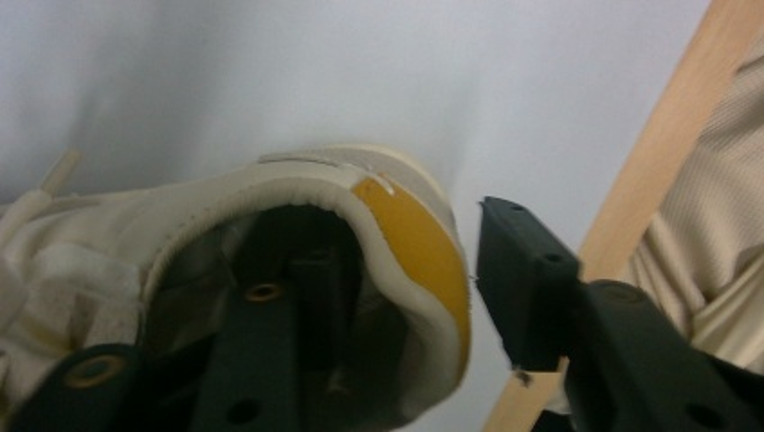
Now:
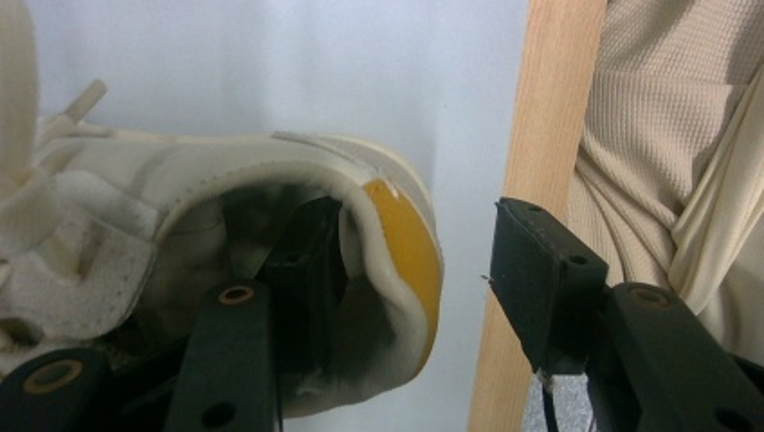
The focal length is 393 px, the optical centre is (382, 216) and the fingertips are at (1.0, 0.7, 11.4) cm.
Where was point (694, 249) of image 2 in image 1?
[715, 339]
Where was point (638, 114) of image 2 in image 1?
[708, 191]
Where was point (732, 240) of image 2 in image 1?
[756, 340]
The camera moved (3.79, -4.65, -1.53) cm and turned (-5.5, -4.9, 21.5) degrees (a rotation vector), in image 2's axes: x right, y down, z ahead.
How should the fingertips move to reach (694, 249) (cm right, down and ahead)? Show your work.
Same point in image 1: (715, 339)
Lens distortion: small
With the camera's turn undone = (715, 339) rotated by (5.5, 4.9, -21.5) degrees = (790, 163)
Shift in x = 790 − 694 = 96 px
Pixels from centre = 790 − 382 = 408 px
Depth = (focal length × move right − pixels from centre × move ahead) ÷ shift = (393 × 3.79 − 408 × (-1.53)) ÷ 96 = (1489.47 − (-624.24)) ÷ 96 = 2113.71 ÷ 96 = 22.0 cm
Right of the camera ≈ 17.7 cm
Down from the camera ≈ 1.9 cm
From the fingertips = (right, down, depth) − fingertips = (17.7, 1.9, 22.0) − (1.0, 0.7, 11.4) = (16.7, 1.2, 10.6) cm
Would closing now pinch that exact spot? no
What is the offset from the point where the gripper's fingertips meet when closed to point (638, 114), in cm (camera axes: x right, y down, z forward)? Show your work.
Same point in image 1: (708, 191)
Lens distortion: small
With the camera's turn undone = (708, 191) rotated by (5.5, 4.9, -21.5) degrees = (735, 12)
Shift in y = 12 − 114 = -102 px
Pixels from centre = 12 − 216 = -204 px
Depth = (focal length × move down − pixels from centre × move ahead) ÷ shift = (393 × (-4.65) − (-204) × (-1.53)) ÷ (-102) = (-1827.45 − 312.12) ÷ (-102) = -2139.57 ÷ (-102) = 21.0 cm
Right of the camera ≈ 13.9 cm
Down from the camera ≈ -5.5 cm
From the fingertips = (right, down, depth) − fingertips = (13.9, -5.5, 21.0) − (1.0, 0.7, 11.4) = (12.9, -6.2, 9.6) cm
Would closing now pinch that exact spot? no
